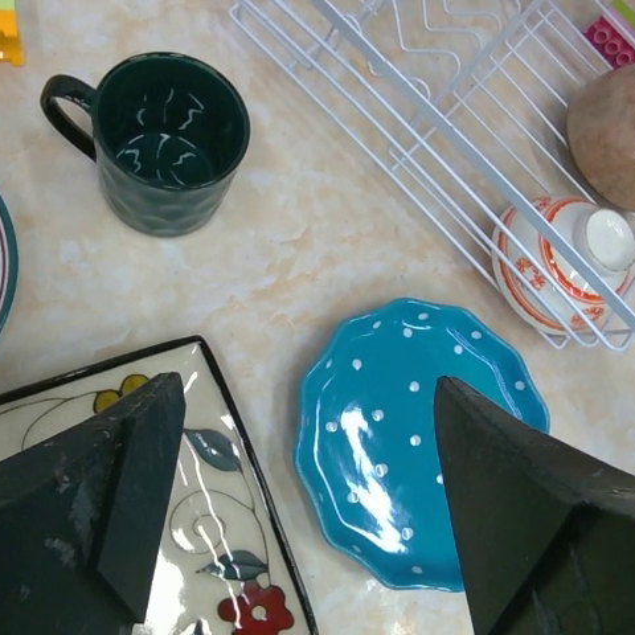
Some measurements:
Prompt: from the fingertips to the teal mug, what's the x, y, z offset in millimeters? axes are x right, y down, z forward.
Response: [-98, -139, 250]

